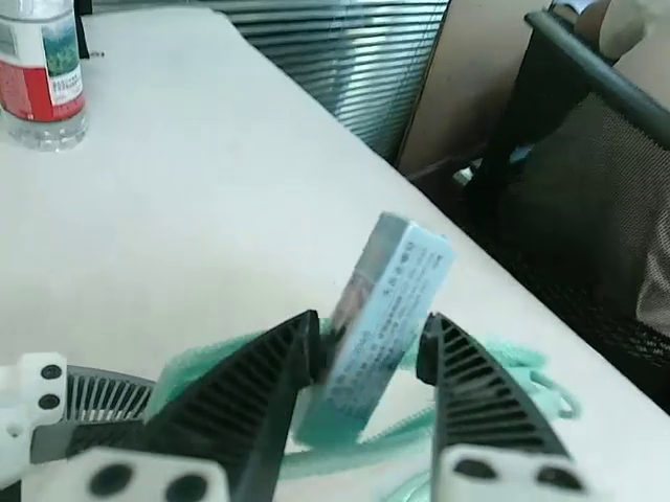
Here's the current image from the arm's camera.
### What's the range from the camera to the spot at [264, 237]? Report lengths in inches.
15.8 inches or so.

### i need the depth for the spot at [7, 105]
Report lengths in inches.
Somewhere near 14.3 inches.

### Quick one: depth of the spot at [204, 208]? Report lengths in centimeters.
Estimated at 40.5 centimeters.

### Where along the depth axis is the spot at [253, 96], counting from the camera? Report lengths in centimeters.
It's 52.5 centimeters away.

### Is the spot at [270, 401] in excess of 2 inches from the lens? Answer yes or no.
Yes.

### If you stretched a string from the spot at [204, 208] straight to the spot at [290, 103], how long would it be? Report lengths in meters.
Around 0.196 meters.

